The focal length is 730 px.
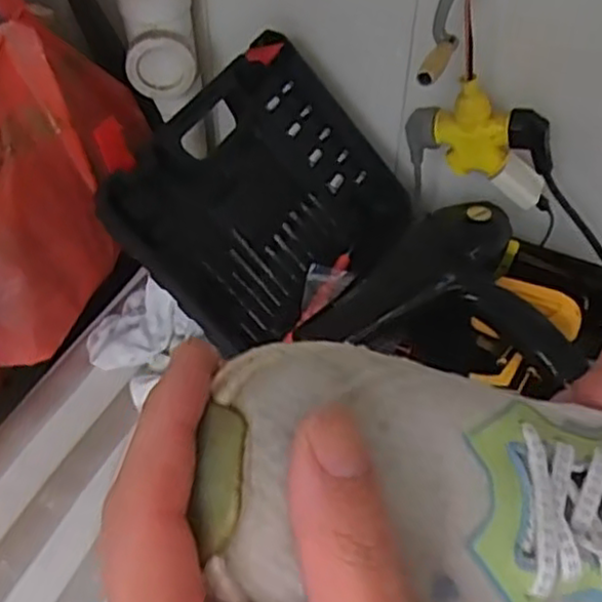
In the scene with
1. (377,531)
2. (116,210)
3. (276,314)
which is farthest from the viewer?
(276,314)

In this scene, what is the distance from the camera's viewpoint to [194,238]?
63.4 centimetres

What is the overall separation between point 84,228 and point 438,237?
0.34 m

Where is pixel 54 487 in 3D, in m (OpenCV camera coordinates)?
(-0.216, 0.164, 0.637)

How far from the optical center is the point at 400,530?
0.21m

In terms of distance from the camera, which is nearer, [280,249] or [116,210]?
[116,210]

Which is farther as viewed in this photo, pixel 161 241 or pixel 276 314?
pixel 276 314

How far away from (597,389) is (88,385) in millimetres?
493

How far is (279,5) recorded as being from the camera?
862mm

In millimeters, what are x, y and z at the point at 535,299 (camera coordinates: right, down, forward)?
(211, -1, 661)

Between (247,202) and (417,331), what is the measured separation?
0.653 ft

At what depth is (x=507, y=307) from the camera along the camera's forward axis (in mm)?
656

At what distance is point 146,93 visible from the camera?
0.78 metres

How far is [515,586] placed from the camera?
221 mm

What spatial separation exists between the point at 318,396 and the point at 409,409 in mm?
34

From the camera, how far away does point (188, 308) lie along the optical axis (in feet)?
2.01

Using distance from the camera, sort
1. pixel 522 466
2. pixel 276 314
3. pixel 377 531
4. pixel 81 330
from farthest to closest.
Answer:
pixel 81 330, pixel 276 314, pixel 522 466, pixel 377 531

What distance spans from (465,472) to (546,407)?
61 mm

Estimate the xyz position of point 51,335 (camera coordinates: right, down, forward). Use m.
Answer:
(-0.234, 0.033, 0.675)

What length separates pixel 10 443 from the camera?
25.35 inches

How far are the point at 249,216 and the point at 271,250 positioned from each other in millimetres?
39

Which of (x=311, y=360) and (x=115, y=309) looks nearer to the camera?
(x=311, y=360)

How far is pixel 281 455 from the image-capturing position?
7.51 inches
